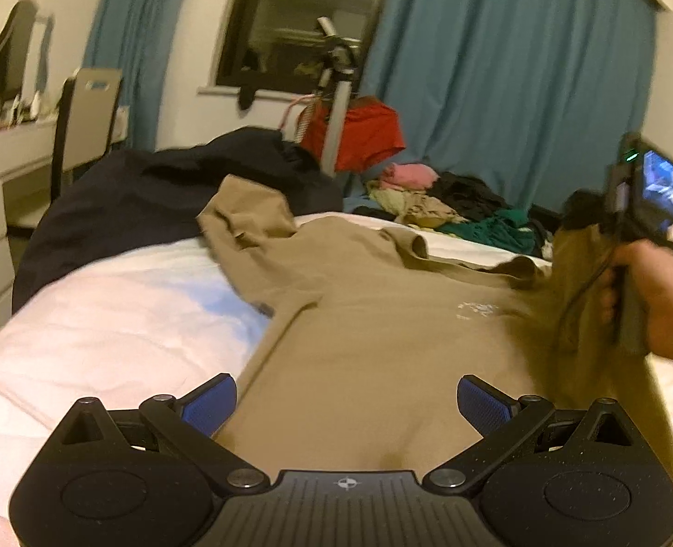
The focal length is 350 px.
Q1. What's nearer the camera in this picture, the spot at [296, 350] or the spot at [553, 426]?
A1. the spot at [553, 426]

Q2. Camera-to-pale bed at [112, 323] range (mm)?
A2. 283 mm

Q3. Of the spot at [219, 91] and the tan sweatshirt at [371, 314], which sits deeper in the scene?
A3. the spot at [219, 91]

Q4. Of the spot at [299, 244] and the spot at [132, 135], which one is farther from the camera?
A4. the spot at [132, 135]

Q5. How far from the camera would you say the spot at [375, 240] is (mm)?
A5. 507 mm

